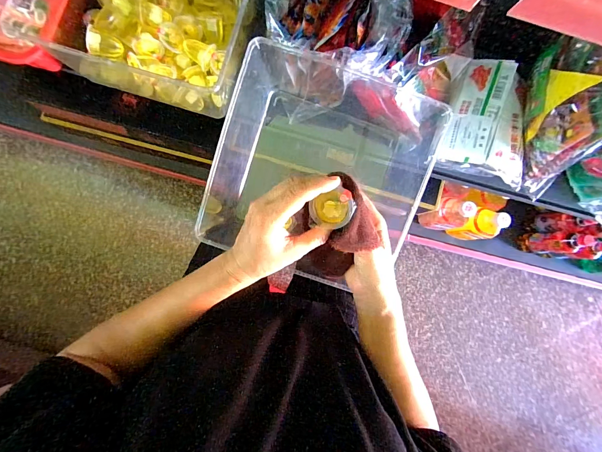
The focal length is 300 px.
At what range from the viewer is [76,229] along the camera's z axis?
1053 millimetres

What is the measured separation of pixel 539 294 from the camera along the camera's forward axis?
116.4 cm

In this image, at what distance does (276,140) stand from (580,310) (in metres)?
1.358

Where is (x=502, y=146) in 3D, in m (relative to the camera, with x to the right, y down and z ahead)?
(0.353, -0.139, 0.531)

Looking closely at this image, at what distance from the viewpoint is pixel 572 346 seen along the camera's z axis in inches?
46.47

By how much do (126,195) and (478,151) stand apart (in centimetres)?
107.8

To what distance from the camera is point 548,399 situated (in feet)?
3.827

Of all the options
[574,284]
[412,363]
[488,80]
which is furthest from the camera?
[574,284]

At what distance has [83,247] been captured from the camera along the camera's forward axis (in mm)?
1054

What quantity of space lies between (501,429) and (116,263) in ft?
5.120

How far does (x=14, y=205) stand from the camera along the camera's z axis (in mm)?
1063

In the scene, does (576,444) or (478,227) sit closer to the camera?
(478,227)

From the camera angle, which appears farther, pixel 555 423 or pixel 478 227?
pixel 555 423

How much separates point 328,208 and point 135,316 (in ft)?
0.807

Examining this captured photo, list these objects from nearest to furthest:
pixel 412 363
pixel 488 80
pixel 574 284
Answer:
1. pixel 412 363
2. pixel 488 80
3. pixel 574 284

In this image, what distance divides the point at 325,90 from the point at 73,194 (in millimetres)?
997

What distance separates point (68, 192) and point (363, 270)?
116.1 centimetres

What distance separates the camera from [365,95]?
51.7cm

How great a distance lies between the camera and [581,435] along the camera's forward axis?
1.202m

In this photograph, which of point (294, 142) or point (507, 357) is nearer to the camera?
point (294, 142)

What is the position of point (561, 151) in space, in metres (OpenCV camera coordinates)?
(0.418, -0.119, 0.485)

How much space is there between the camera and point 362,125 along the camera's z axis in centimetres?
57.0

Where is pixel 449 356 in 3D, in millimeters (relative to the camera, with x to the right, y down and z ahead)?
(556, 488, 1134)
